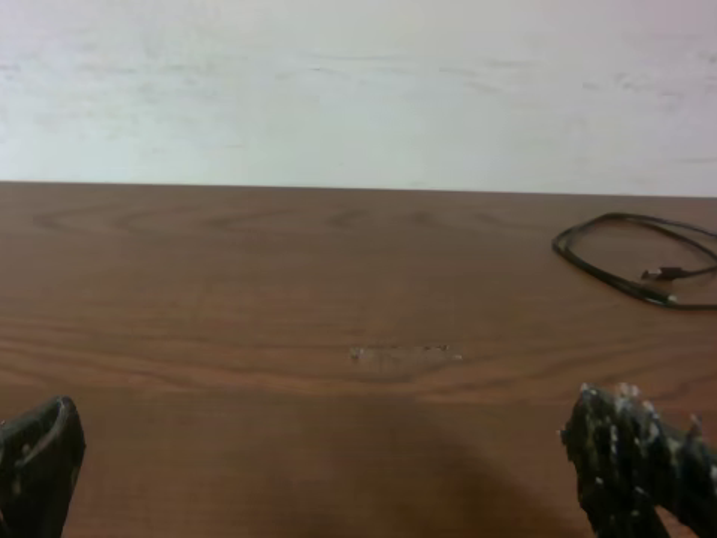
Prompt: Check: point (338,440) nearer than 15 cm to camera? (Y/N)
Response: N

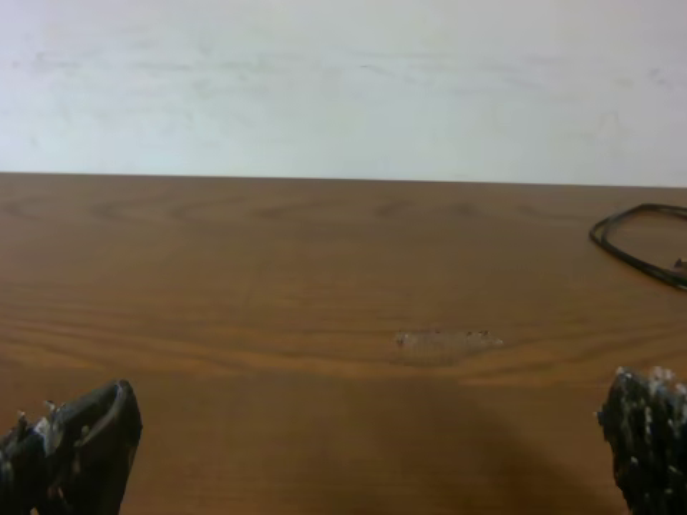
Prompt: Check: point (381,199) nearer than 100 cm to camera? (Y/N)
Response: Y

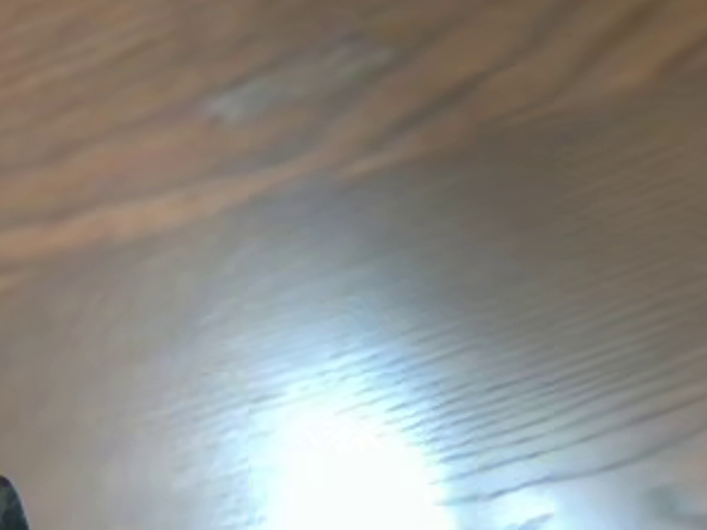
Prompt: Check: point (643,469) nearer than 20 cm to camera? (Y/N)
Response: N

